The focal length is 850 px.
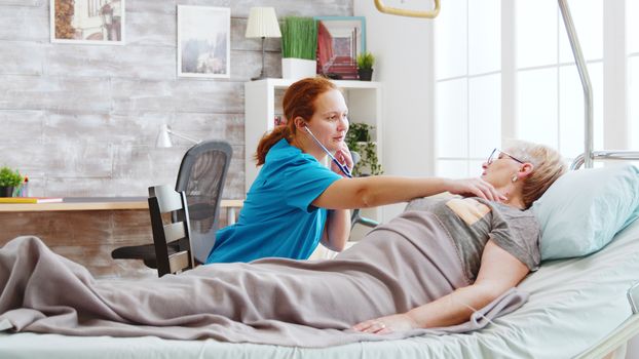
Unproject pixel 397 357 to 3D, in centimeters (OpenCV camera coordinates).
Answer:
(14, 32, 150)

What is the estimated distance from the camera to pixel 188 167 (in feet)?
12.7

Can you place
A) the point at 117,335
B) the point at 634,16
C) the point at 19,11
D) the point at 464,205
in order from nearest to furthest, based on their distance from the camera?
the point at 117,335
the point at 464,205
the point at 634,16
the point at 19,11

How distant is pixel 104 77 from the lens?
15.5 ft

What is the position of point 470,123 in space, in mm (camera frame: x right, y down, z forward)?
(739, -275, 4152)

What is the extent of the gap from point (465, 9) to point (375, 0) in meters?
2.13

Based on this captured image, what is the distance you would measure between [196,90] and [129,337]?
3.52m

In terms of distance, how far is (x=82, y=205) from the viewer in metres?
4.08

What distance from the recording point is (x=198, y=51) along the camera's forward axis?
16.0 feet

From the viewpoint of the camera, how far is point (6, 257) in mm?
1521

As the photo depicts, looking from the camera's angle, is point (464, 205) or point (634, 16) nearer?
point (464, 205)

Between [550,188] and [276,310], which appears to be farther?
[550,188]

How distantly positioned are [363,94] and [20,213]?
2056 mm

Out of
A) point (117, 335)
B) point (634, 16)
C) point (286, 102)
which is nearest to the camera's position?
point (117, 335)

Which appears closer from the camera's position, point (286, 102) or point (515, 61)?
point (286, 102)

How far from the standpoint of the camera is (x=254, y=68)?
5.00 metres

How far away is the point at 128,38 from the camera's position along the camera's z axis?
476 cm

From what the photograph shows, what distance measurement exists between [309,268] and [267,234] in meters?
0.46

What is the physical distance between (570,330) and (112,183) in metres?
3.53

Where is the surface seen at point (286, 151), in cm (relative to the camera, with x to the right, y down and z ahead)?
(-9, -8, 229)

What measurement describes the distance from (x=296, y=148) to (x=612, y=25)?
1509mm

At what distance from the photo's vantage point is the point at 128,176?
4.78 meters

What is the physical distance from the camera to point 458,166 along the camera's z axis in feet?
13.8
